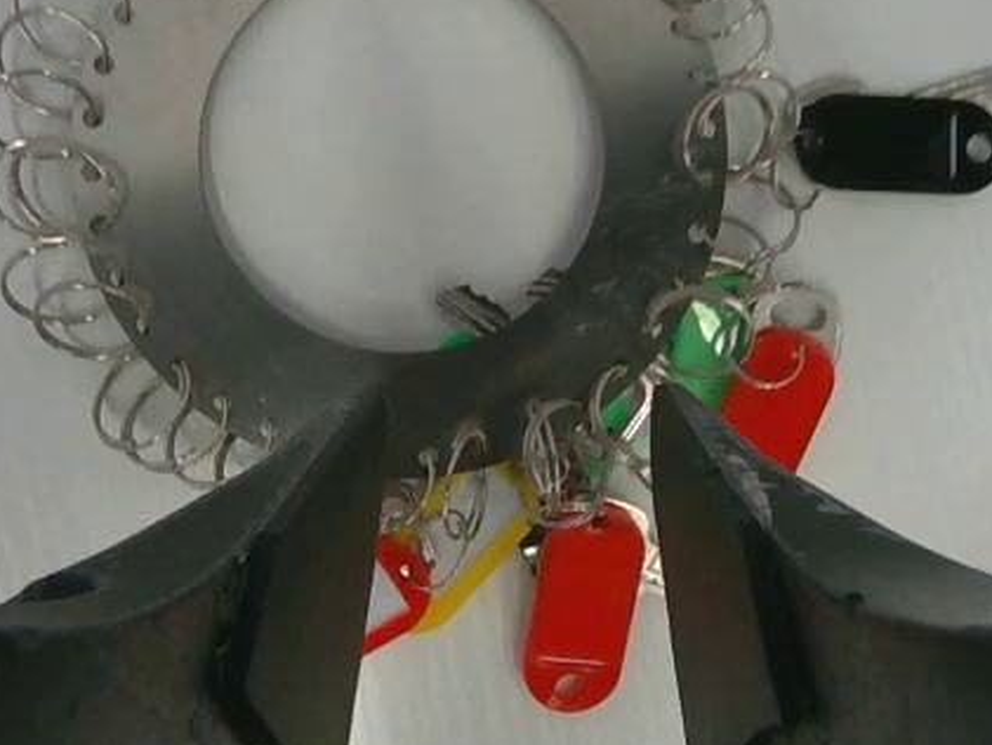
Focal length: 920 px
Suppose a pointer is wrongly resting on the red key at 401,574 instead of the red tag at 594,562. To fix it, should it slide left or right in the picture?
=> right
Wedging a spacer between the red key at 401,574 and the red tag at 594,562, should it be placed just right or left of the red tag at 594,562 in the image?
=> left
